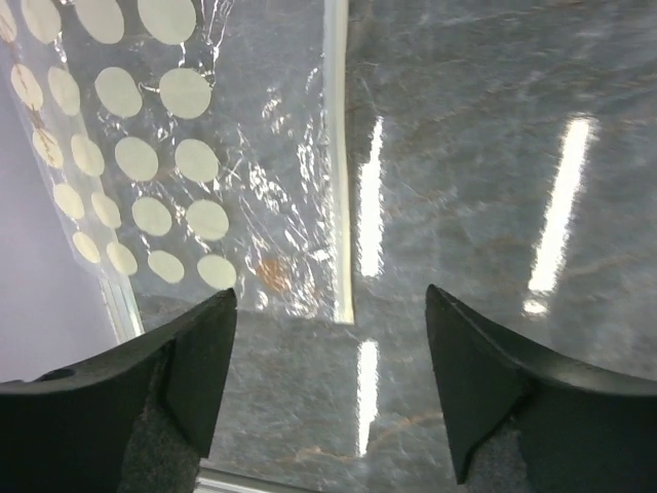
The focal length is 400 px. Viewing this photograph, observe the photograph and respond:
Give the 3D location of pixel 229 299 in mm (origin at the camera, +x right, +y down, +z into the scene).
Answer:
(-36, 17, 137)

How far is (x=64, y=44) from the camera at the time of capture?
0.247 metres

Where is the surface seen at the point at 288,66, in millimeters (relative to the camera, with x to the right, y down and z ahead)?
(-26, -102, 225)

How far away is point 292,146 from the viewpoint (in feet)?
0.808

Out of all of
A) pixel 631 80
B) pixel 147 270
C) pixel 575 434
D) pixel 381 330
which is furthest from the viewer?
pixel 147 270

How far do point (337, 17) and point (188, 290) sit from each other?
0.723 ft

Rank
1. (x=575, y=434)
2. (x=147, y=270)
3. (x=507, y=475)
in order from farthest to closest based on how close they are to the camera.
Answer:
(x=147, y=270), (x=507, y=475), (x=575, y=434)

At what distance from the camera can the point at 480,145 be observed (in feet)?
0.732

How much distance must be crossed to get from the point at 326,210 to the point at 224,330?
0.470ft

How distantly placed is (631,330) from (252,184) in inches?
10.28

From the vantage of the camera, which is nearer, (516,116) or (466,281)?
(516,116)

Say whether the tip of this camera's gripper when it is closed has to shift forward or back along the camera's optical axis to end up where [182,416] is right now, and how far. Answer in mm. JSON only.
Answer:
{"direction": "back", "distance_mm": 54}

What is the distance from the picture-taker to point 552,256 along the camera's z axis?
24.3 centimetres

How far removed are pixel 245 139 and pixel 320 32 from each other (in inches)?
3.02

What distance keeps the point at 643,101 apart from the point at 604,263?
9.2 cm

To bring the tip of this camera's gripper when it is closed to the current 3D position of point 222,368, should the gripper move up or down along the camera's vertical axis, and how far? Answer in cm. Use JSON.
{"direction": "down", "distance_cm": 2.0}

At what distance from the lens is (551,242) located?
0.239 m

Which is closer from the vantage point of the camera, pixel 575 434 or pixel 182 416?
pixel 575 434

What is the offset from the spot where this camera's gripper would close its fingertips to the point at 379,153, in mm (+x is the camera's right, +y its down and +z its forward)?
(28, -74, 88)

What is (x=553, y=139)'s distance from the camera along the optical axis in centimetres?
21.4

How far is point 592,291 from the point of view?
24.7 centimetres

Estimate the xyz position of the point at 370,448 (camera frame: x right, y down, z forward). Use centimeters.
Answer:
(3.2, 17.8, 35.6)

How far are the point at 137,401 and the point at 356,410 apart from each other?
29.0cm

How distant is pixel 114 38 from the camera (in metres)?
0.238

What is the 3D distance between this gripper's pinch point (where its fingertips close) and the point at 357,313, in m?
0.147

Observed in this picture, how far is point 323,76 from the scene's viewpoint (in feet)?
0.736

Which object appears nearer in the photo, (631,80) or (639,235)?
(631,80)
